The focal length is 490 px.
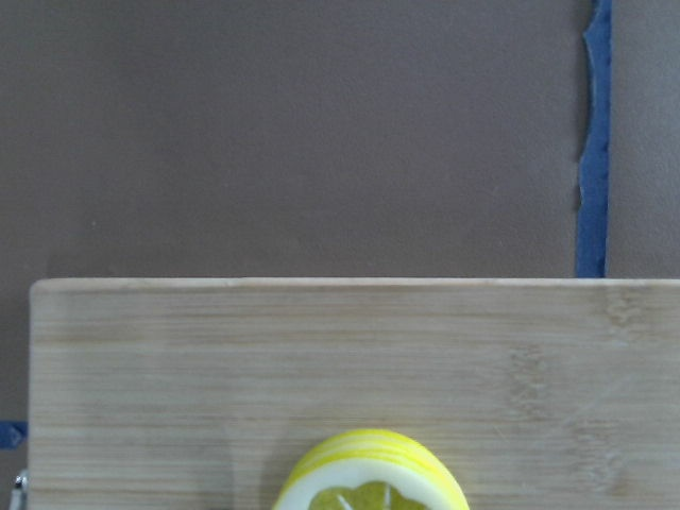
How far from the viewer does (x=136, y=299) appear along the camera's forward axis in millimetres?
154

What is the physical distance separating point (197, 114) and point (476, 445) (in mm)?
143

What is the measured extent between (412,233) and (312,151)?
0.045 meters

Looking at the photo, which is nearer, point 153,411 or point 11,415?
point 153,411

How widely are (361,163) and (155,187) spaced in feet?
0.239

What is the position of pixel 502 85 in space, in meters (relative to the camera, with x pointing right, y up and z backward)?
(0.055, 0.058, -0.169)

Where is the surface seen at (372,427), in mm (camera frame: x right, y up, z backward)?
(10, -53, -151)

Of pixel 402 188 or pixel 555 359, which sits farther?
pixel 402 188

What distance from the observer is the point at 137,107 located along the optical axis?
17.3 cm

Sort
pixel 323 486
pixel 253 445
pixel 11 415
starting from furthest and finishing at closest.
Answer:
pixel 11 415 → pixel 253 445 → pixel 323 486

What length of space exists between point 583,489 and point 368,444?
0.068m

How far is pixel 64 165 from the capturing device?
17.4 centimetres

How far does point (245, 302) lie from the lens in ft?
0.501

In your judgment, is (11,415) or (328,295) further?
(11,415)

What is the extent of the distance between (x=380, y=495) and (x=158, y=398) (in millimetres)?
74

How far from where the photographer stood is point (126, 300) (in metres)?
0.154

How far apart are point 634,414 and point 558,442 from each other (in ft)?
0.080

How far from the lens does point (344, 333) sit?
0.497 ft

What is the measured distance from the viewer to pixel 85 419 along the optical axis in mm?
154

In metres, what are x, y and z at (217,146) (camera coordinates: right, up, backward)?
(-0.043, 0.038, -0.172)

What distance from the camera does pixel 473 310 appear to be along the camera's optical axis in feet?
0.492

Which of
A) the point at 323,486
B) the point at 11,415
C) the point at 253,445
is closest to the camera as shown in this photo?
the point at 323,486

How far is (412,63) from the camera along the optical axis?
17.0 cm
